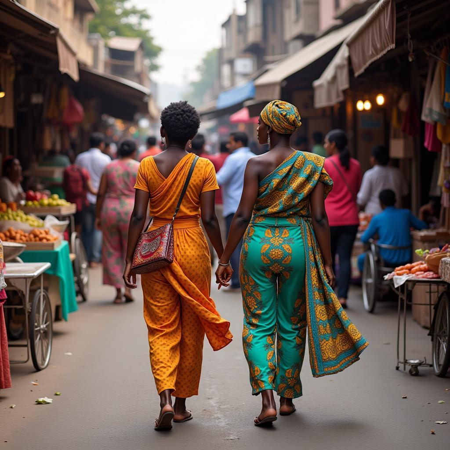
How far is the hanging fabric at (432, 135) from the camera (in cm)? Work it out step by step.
Edge pixels: (433, 123), (432, 152)
True span ≈ 31.4 cm
Span in pixels = √((433 - 432)² + (152 - 123)²) = 29 px
Focal length ≈ 800 px
Distance = focal length · true span / span in pixels = 800 · 31.4 / 29 = 866.2 cm
